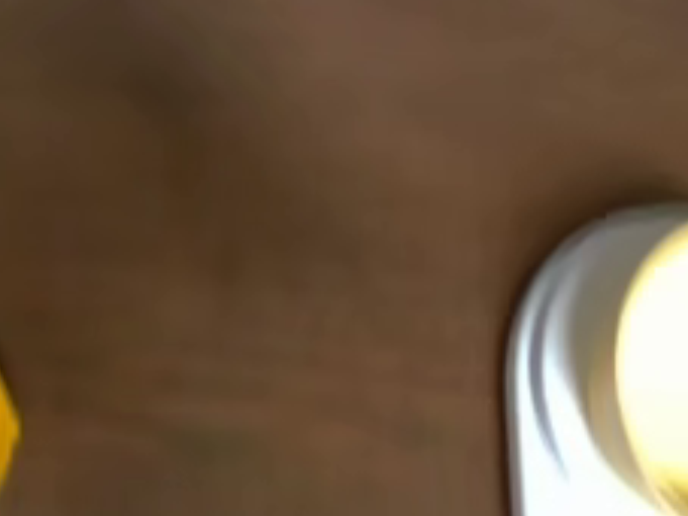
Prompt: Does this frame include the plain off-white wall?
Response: No

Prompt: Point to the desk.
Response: <253, 68>

